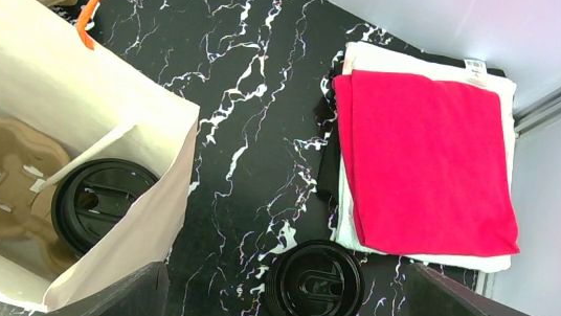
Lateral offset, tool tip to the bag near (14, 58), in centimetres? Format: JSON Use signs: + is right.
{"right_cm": -17.3}
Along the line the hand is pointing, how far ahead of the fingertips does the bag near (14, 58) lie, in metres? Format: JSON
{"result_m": 0.164}
